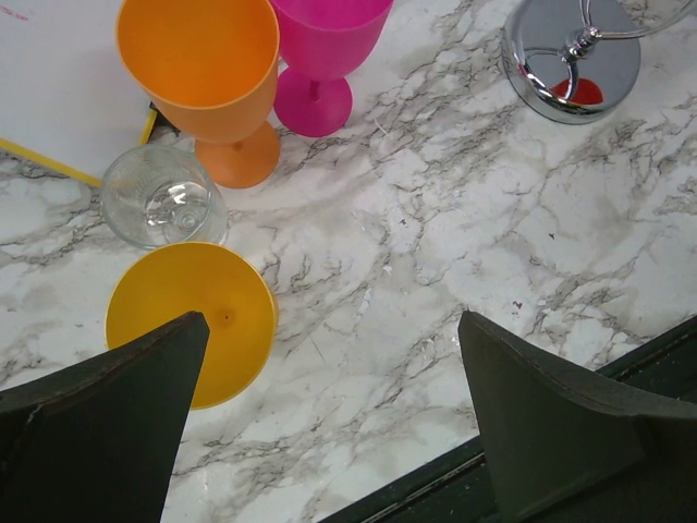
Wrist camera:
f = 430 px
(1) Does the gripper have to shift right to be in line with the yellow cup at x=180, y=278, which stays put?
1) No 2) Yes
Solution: 1) No
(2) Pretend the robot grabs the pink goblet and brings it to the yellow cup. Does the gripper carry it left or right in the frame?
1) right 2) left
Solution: 2) left
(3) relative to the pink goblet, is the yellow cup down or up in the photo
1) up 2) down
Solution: 2) down
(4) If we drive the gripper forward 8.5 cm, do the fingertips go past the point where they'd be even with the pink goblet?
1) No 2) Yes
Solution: 1) No
